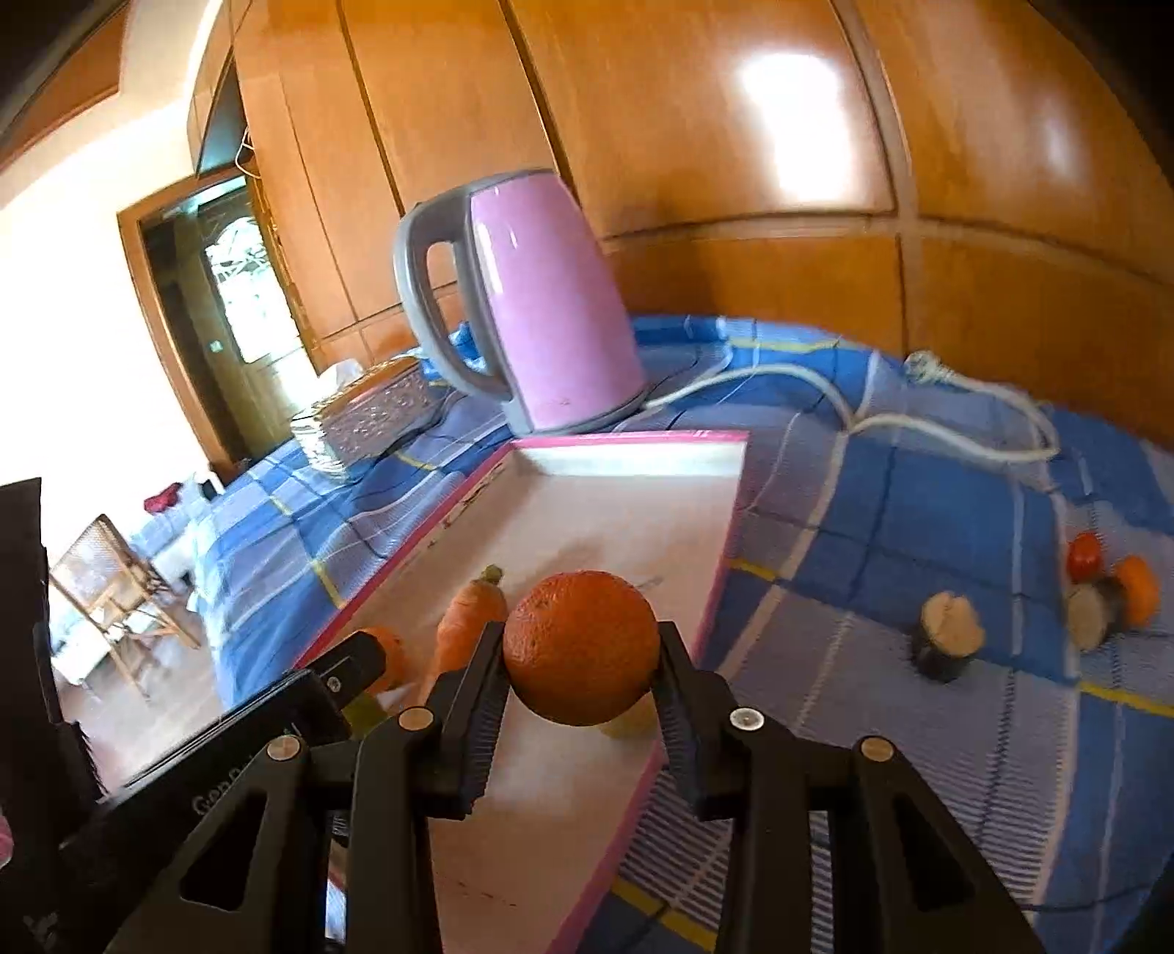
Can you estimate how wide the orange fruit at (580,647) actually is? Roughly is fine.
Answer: My estimate is 4 centimeters.
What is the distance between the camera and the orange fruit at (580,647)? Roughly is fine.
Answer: It's roughly 9 centimeters from the lens.
